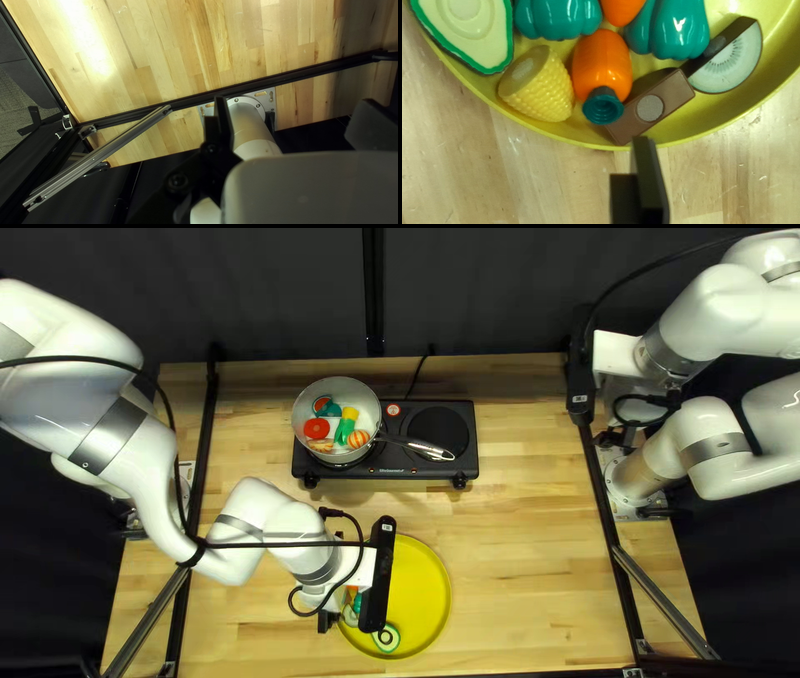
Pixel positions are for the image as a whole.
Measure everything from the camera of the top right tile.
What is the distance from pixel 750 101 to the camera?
0.271 m

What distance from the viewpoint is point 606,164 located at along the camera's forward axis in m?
0.293

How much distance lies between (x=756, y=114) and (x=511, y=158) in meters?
0.161

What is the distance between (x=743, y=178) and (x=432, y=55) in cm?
21.6

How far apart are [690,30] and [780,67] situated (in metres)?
0.065

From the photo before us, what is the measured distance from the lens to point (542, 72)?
0.232 meters

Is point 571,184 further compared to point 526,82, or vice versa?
point 571,184

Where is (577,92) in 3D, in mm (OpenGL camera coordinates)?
(-13, 10, -246)

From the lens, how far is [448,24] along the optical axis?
0.232 metres

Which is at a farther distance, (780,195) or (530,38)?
(780,195)

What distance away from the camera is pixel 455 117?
0.884 ft

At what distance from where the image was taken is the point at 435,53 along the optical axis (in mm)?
258

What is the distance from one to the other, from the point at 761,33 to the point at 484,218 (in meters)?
0.204

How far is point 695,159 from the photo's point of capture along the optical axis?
30.2 cm

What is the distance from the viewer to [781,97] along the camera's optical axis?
0.978ft

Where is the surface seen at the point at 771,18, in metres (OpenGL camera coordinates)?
(0.102, 0.055, -0.279)
